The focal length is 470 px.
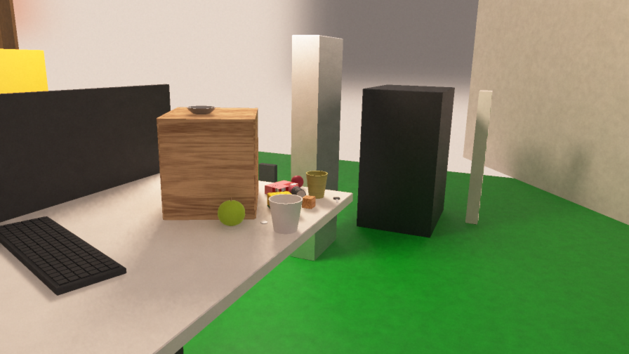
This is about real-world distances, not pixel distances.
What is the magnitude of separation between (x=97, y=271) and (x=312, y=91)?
2.05m

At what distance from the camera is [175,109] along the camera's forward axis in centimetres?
138.8

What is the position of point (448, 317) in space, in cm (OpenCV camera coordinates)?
(69.2, 72.4, 240.6)

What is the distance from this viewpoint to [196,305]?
82.1 cm

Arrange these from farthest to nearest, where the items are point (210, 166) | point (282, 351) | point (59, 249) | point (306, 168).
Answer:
point (306, 168), point (282, 351), point (210, 166), point (59, 249)

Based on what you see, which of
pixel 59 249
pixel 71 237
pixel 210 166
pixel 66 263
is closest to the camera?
pixel 66 263

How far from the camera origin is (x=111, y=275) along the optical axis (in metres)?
0.91

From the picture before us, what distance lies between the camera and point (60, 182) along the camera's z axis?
1349 mm

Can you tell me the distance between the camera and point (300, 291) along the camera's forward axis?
264.9 centimetres

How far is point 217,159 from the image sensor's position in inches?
47.83

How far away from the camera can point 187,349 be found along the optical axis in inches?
82.65

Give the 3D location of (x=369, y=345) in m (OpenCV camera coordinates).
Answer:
(0.254, 0.778, 2.155)

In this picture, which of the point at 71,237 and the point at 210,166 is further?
the point at 210,166

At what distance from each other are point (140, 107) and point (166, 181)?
1.686 feet

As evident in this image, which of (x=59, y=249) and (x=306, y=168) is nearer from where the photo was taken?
(x=59, y=249)

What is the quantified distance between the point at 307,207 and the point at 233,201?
0.826 feet

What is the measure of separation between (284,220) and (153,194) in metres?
0.55

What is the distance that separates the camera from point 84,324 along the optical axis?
756 millimetres

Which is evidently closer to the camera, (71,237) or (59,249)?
(59,249)

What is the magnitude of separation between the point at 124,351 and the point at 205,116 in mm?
681

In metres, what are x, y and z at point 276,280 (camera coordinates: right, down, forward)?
(-0.226, 0.613, 2.768)

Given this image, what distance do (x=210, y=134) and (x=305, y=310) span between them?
4.922 feet

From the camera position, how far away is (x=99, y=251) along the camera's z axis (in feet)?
3.28
